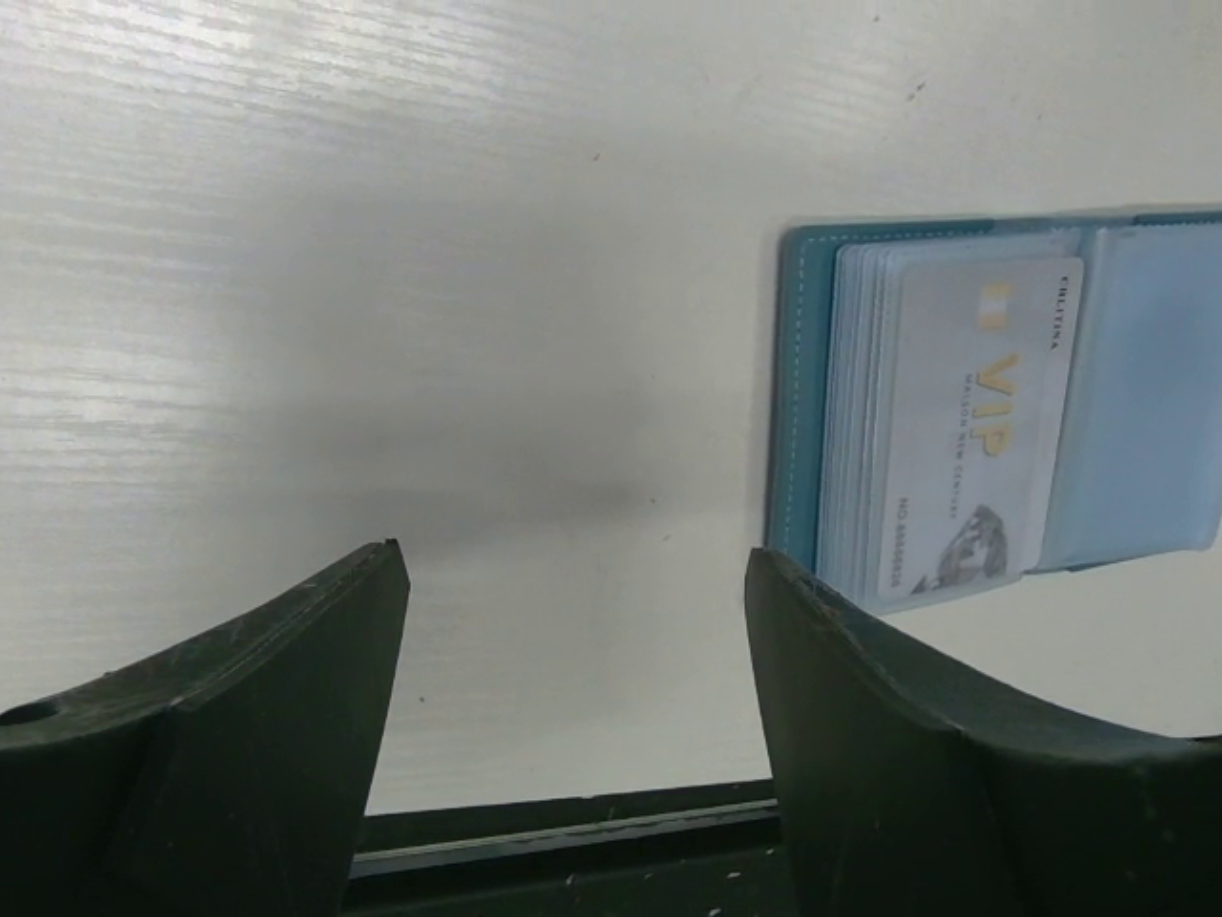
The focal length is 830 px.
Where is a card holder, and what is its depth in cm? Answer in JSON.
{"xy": [1173, 377], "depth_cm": 22.5}
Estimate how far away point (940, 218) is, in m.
0.204
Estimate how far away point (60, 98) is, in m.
0.146
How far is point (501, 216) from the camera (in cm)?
17.4
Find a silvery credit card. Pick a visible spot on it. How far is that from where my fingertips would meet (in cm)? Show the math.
Where the fingertips would meet: at (576, 560), depth ~ 14.9 cm
Silvery credit card: at (970, 419), depth ~ 20.8 cm
Ahead = object depth - fingertip depth = 20.8 - 14.9 = 5.9 cm
Right of the fingertips ~ 9.7 cm
Down from the fingertips ~ -2.9 cm
Total distance = sqrt(ahead**2 + right**2 + down**2) = sqrt(5.9**2 + 9.7**2 + (-2.9)**2) = 11.7 cm
